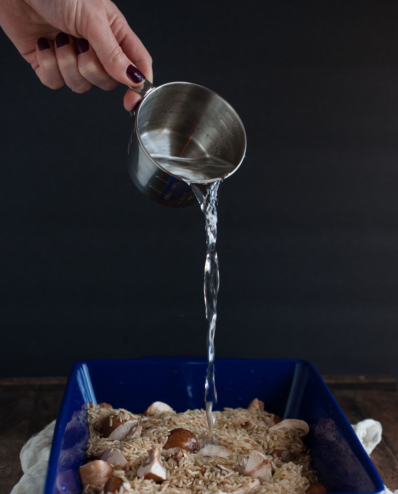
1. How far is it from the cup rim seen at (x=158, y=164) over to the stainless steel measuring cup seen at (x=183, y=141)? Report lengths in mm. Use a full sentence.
The Euclidean distance from the cup rim seen at (x=158, y=164) to the stainless steel measuring cup seen at (x=183, y=141) measures 67mm.
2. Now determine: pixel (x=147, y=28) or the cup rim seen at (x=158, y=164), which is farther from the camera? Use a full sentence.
From the camera's viewpoint, the farther of pixel (x=147, y=28) and the cup rim seen at (x=158, y=164) is pixel (x=147, y=28).
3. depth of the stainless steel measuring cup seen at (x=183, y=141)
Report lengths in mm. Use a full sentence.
Along the camera's viewing axis, the stainless steel measuring cup seen at (x=183, y=141) is 543mm out.
